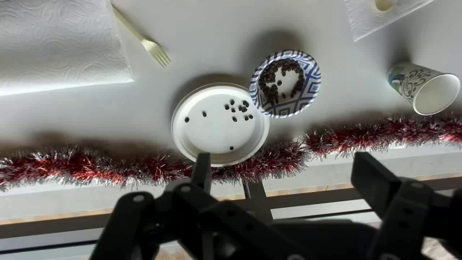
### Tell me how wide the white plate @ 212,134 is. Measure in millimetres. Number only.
202

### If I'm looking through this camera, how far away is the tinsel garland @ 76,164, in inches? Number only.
23.2

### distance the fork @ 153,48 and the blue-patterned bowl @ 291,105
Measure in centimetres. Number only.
30.9

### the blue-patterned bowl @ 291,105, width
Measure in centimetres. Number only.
14.7

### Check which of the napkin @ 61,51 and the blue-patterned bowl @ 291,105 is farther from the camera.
blue-patterned bowl

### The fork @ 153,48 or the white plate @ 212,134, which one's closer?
fork

